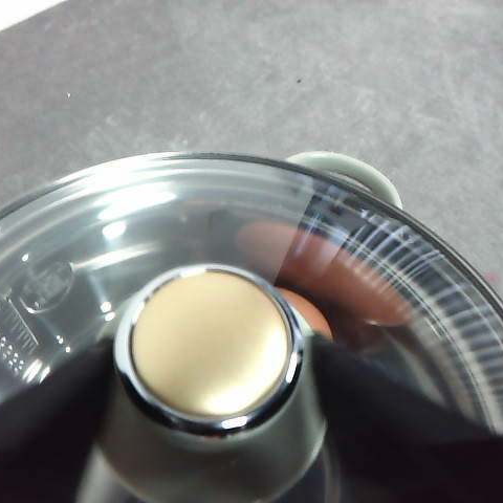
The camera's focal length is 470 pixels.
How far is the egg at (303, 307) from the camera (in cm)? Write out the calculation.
True span ≈ 3.3 cm
Edge pixels: (284, 288), (333, 337)
Span in the image = sqrt((333 - 284)^2 + (337 - 288)^2) = 69 px
Distance = focal length * true span / span in the image = 470 * 3.3 / 69 = 22.5 cm
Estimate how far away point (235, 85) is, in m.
0.47
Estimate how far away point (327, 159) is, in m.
0.26
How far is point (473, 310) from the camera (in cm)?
18.9
